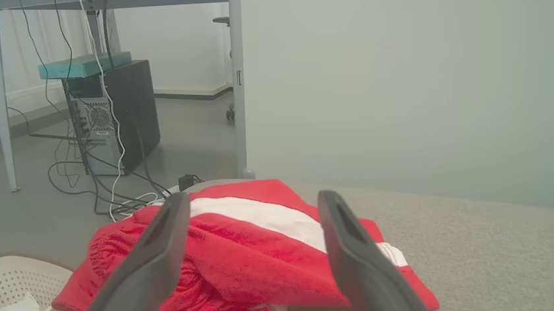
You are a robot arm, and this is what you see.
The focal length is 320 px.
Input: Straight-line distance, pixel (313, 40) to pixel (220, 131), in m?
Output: 1.47 metres.
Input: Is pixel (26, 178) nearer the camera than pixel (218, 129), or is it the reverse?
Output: Pixel (26, 178).
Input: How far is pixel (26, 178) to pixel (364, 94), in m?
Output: 1.57 metres.
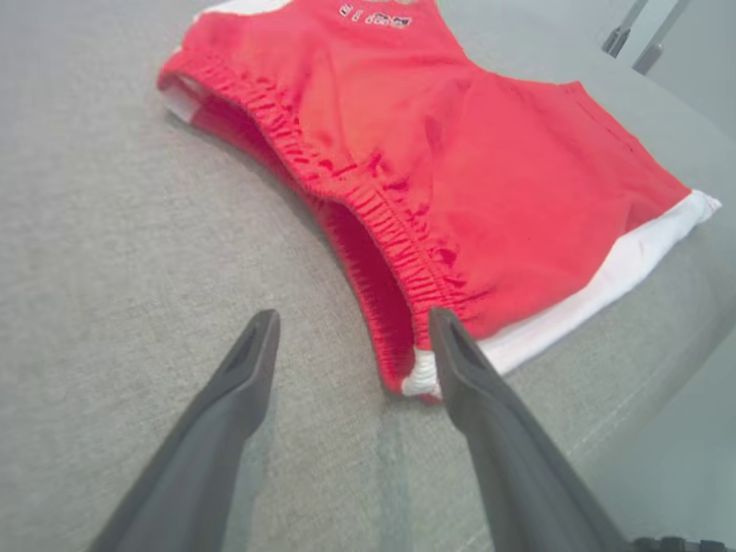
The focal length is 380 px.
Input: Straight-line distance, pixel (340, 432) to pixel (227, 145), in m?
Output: 0.15 metres.
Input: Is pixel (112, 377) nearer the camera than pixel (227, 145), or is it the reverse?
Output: Pixel (112, 377).
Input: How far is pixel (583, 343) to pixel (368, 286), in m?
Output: 0.12 metres.
